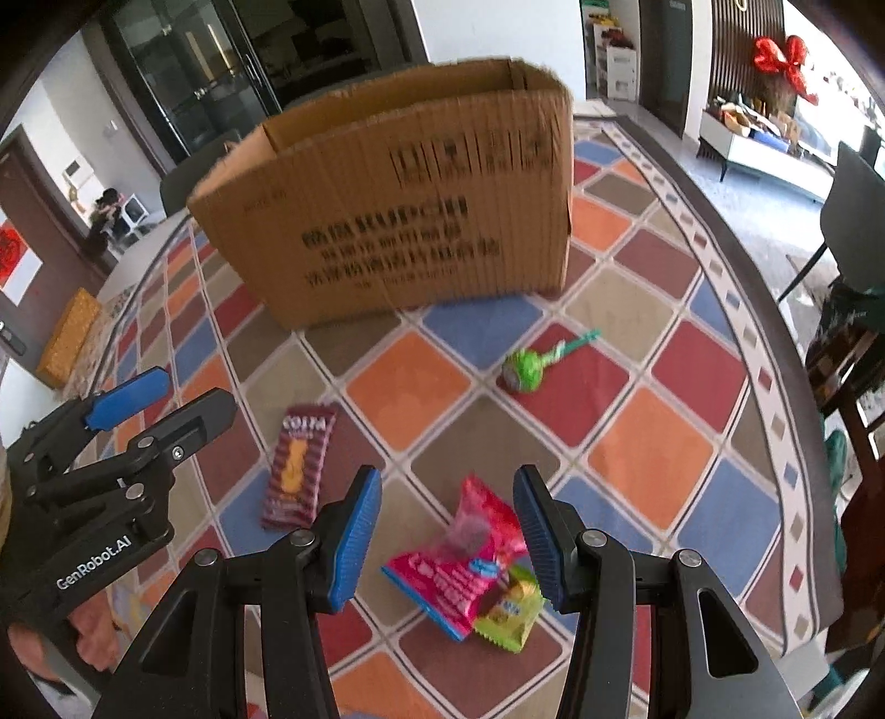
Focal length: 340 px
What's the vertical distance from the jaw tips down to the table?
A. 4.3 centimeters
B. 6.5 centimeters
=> B. 6.5 centimeters
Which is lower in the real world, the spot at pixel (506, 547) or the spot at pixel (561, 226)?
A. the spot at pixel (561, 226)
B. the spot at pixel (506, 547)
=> B. the spot at pixel (506, 547)
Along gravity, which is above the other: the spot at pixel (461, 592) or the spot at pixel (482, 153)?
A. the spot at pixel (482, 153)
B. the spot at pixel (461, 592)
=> A. the spot at pixel (482, 153)
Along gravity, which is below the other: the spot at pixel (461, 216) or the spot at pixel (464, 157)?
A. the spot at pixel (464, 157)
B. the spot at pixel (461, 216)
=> B. the spot at pixel (461, 216)
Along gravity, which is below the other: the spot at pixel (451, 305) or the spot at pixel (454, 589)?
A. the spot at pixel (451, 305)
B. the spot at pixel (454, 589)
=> A. the spot at pixel (451, 305)
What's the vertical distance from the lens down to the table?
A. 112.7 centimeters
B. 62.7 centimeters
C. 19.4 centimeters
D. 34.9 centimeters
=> C. 19.4 centimeters
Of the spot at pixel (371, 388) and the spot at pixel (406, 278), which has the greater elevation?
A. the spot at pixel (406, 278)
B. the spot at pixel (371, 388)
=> A. the spot at pixel (406, 278)
